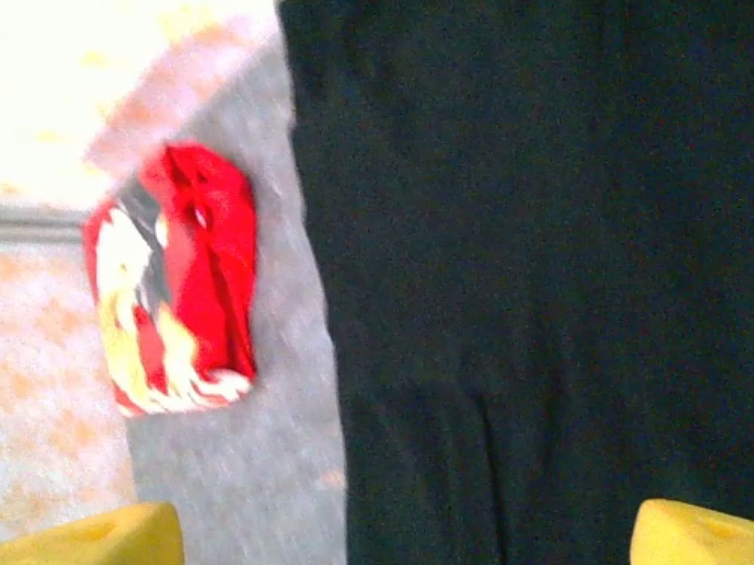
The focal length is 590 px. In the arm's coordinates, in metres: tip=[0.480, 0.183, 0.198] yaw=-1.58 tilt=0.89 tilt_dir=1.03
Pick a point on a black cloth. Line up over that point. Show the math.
Black cloth: pixel (543, 139)
Going straight down, the gripper lands at: (744, 392)
Error right in the image ≈ -0.087 m
Error up in the image ≈ 0.103 m
Image right, in the arm's axes = (cos(yaw), sin(yaw)) = (cos(-1.58), sin(-1.58)) = (-0.009, -1.000)
Image up, in the arm's axes = (-sin(yaw), cos(yaw)) = (1.000, -0.009)
Move = error right · image right + error up · image up = -0.087 · (-0.009, -1.000) + 0.103 · (1.000, -0.009) = (0.104, 0.086) m
New position = tip + move = (0.480, 0.183) + (0.104, 0.086) = (0.584, 0.269) m
Length of the move = √(0.104² + 0.086²) = 0.135 m
Lined up before the move (within 0.02 m)? 0.135 ≥ 0.02, so no
